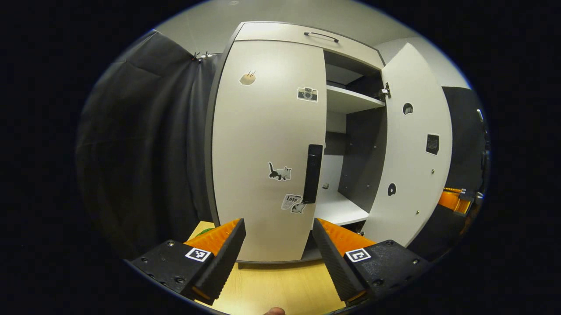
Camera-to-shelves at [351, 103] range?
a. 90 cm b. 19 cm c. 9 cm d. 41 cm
d. 41 cm
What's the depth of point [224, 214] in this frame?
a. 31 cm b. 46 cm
a. 31 cm
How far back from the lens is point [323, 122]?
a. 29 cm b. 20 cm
a. 29 cm
